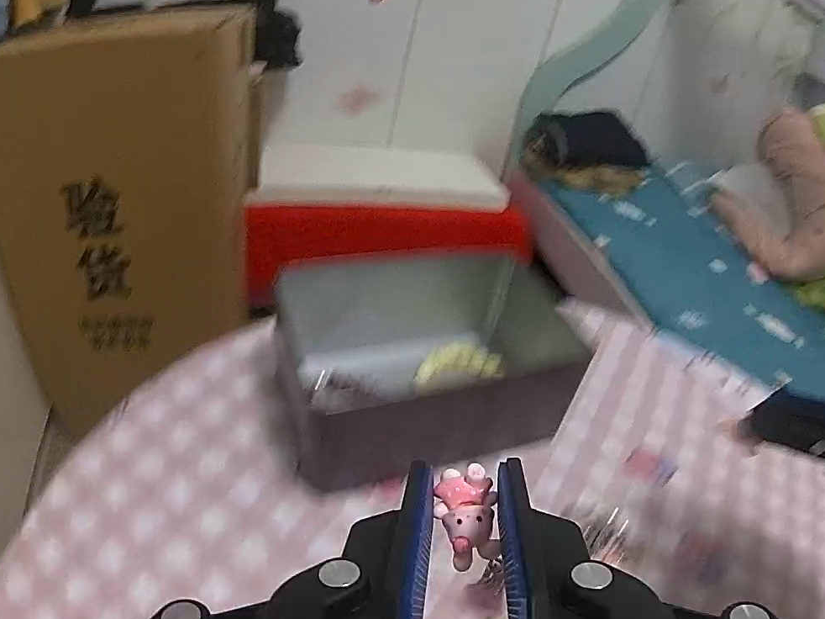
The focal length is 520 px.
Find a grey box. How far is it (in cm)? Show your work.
Position in the image: (357, 323)
Edge pixels: (411, 256), (455, 461)
Size in pixels = sqrt((455 - 411)^2 + (461 - 256)^2) = 210 px
Real size ≈ 11.4 cm
Depth = focal length * real size / size in pixels = 520 * 11.4 / 210 = 28.2 cm
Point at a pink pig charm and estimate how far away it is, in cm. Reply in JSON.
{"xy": [465, 501], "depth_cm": 12.8}
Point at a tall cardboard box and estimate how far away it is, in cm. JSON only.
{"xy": [114, 129], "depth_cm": 57.4}
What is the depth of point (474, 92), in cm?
144.0
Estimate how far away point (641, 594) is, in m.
0.073
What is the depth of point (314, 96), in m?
1.309
